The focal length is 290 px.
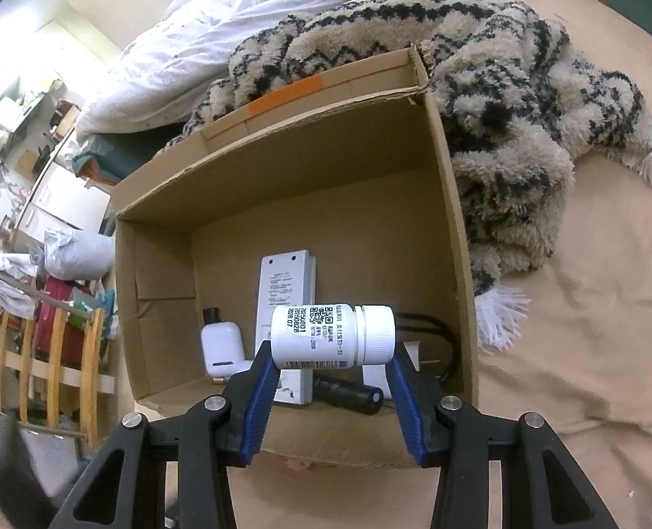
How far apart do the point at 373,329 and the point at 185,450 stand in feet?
0.249

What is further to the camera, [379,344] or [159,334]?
[159,334]

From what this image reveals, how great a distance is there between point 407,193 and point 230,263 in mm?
159

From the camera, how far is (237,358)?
0.736 feet

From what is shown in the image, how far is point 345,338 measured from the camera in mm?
101

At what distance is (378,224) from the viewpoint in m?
0.202

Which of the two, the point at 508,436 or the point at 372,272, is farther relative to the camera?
the point at 372,272

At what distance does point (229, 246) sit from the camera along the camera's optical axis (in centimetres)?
24.5

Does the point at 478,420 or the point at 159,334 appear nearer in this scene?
the point at 478,420

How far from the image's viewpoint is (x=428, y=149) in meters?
0.161

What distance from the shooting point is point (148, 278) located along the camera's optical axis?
22.5cm

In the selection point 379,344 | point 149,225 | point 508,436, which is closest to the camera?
point 508,436

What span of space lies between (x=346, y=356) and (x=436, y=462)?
5.1 centimetres

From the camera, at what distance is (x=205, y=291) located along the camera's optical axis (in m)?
0.258

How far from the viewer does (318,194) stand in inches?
8.68

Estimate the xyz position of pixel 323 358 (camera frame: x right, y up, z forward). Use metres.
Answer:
(-0.001, -0.034, 0.102)

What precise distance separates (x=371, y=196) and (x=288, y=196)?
6.6cm

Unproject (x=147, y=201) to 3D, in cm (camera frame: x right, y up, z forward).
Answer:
(-13.9, 4.8, 18.7)

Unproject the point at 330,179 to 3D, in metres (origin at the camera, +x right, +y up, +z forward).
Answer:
(0.003, 0.062, 0.202)

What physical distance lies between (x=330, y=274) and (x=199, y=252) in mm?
137

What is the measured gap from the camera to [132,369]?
0.193 metres

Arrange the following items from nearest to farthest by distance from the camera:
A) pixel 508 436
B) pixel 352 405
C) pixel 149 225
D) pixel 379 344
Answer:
1. pixel 508 436
2. pixel 379 344
3. pixel 352 405
4. pixel 149 225
